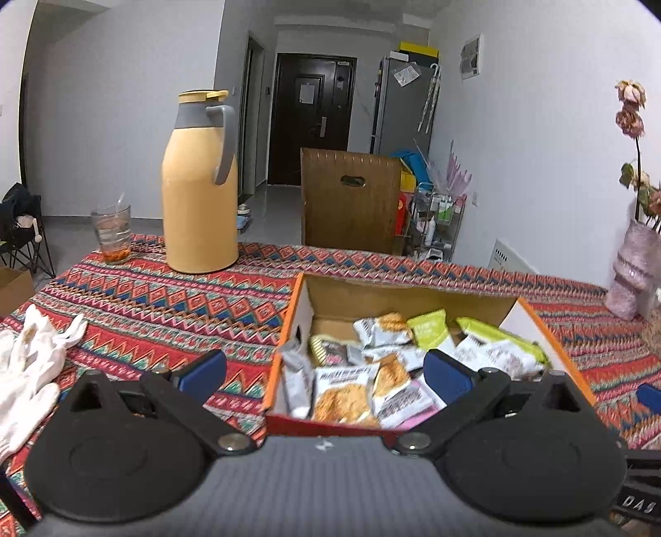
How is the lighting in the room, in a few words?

Fairly bright, soft indoor light

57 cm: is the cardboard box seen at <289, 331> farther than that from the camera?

nope

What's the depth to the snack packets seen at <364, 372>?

approximately 27.3 cm

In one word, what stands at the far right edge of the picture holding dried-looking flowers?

Vase

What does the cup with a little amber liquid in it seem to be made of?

It seems to be made of clear glass.

